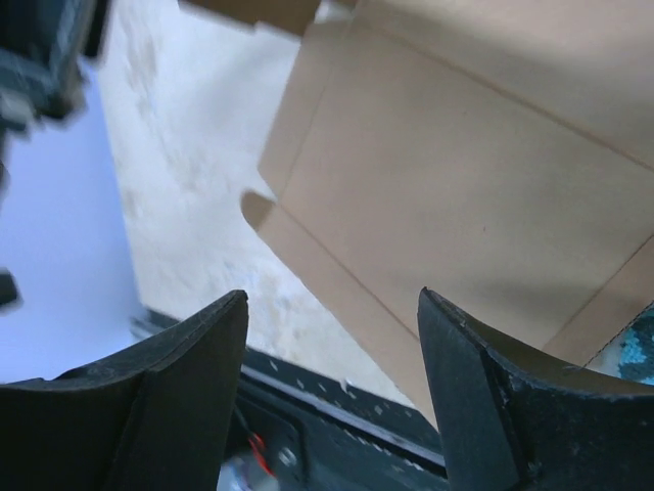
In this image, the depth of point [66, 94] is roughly 139 mm.
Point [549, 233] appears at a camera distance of 186 mm.
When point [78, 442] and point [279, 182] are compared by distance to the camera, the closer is point [78, 442].
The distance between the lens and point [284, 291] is 338 mm.
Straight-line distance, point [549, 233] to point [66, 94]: 204 mm.
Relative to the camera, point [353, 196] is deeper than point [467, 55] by 71 mm.
